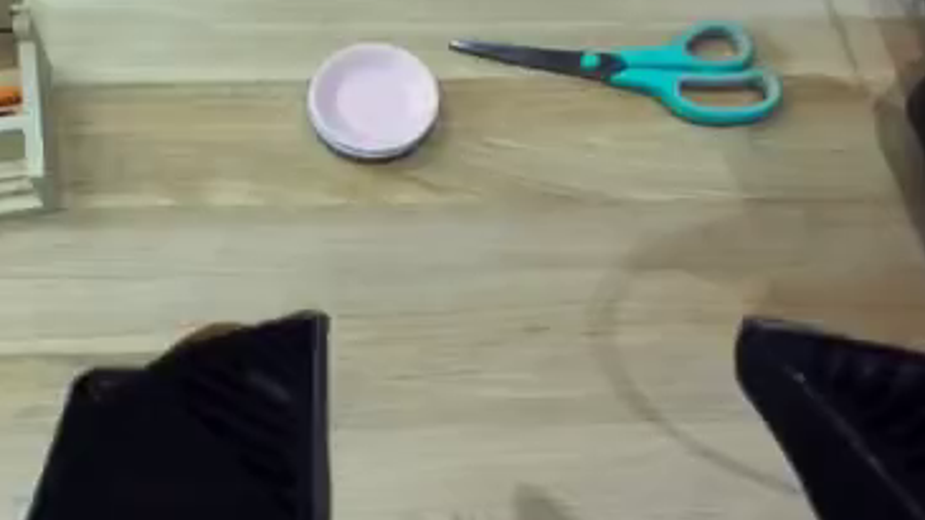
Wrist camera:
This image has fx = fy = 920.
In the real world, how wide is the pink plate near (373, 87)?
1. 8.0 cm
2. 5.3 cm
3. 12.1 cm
1.
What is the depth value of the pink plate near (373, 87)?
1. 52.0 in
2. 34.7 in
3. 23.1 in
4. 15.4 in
3.
